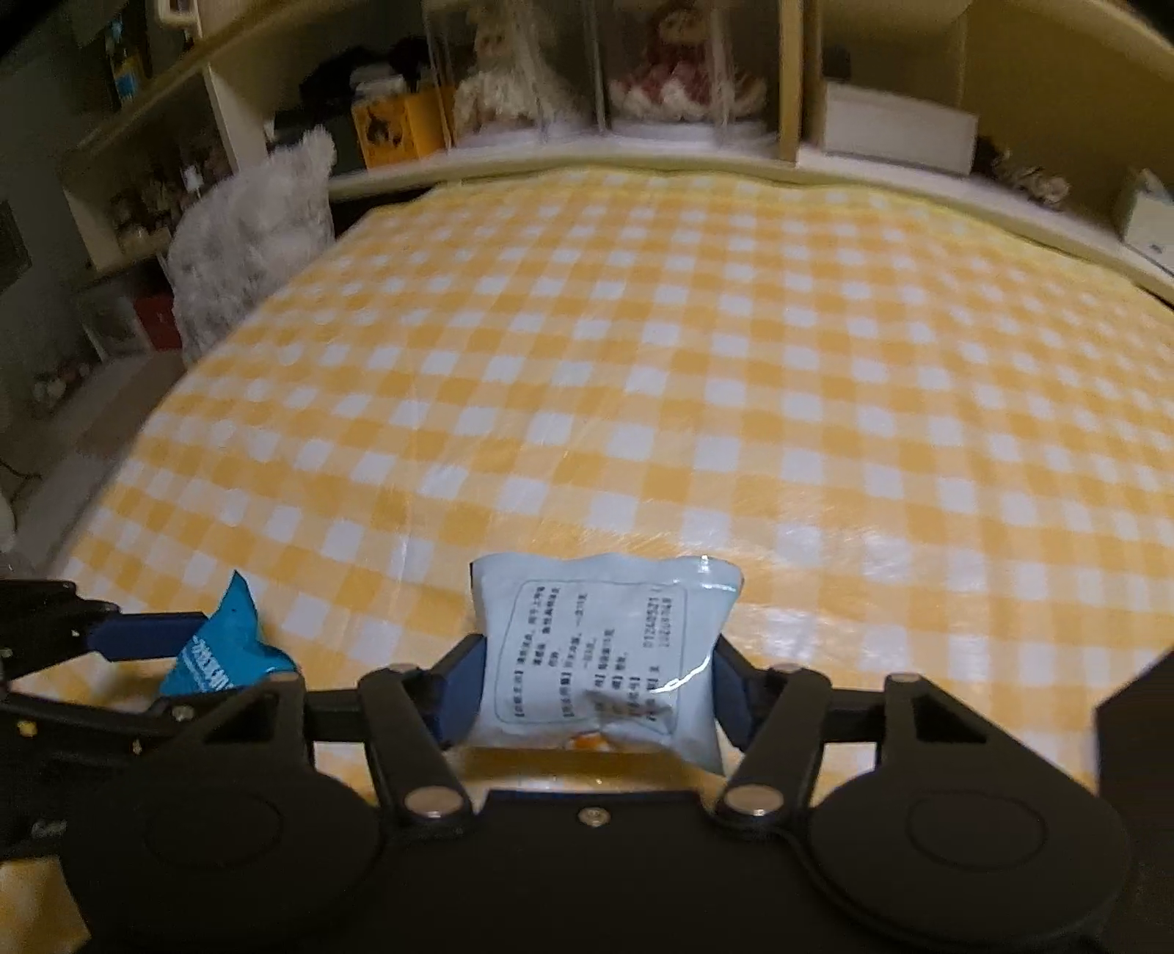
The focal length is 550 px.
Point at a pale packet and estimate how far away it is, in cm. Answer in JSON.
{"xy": [602, 661], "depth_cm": 12.2}
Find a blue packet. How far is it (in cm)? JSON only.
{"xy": [221, 646], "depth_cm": 16.1}
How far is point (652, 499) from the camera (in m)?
0.231
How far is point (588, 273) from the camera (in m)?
0.334
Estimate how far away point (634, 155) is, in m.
0.438
